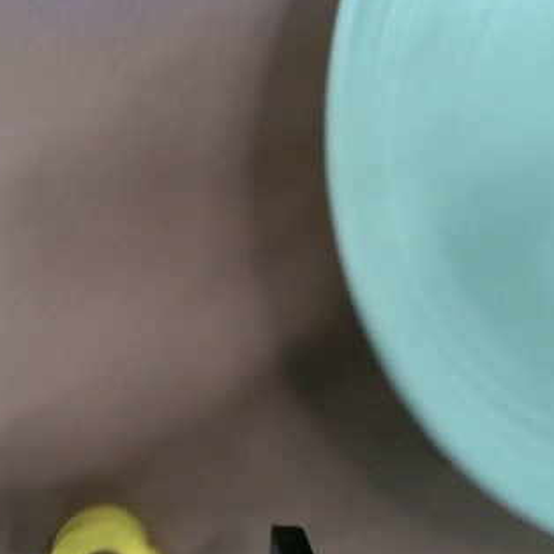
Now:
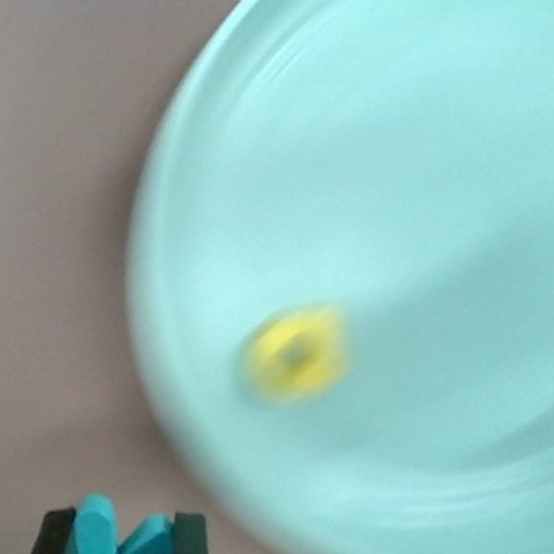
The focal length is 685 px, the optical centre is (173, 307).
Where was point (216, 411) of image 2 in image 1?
[443, 370]
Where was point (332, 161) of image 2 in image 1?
[541, 18]
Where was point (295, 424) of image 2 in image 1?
[535, 374]
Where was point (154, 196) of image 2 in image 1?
[347, 79]
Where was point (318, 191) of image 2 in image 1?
[527, 61]
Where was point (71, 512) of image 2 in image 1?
on the gripper
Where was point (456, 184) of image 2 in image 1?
out of view
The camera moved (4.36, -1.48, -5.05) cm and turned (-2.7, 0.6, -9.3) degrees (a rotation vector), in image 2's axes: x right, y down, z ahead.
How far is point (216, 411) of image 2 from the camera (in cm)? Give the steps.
Same point in image 1: (443, 370)
Lens distortion: small
Corrected for the turn = (443, 370) rotated by (2.7, -0.6, 9.3) degrees = (423, 379)
Shift in x = 423 - 216 = 207 px
Pixels from centre = 423 - 173 = 250 px
Depth = (focal length · move right - pixels from centre · move ahead) / shift = (685 · 4.36 - 250 · (-5.05)) / 207 = (2986.6 - (-1262.5)) / 207 = 4249.1 / 207 = 20.5 cm
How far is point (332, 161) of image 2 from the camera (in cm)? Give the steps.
Same point in image 1: (541, 18)
Lens distortion: small
Corrected for the turn = (541, 18) rotated by (2.7, -0.6, 9.3) degrees = (584, 45)
Shift in x = 584 - 332 = 252 px
Pixels from centre = 584 - 173 = 411 px
Depth = (focal length · move right - pixels from centre · move ahead) / shift = (685 · 4.36 - 411 · (-5.05)) / 252 = (2986.6 - (-2075.55)) / 252 = 5062.15 / 252 = 20.1 cm
